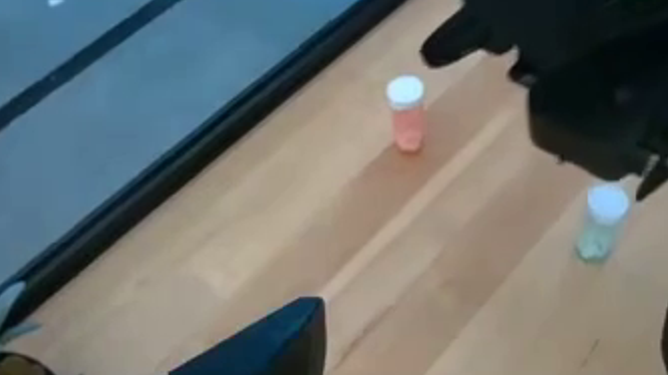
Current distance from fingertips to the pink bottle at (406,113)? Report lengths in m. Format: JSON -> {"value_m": 0.375}
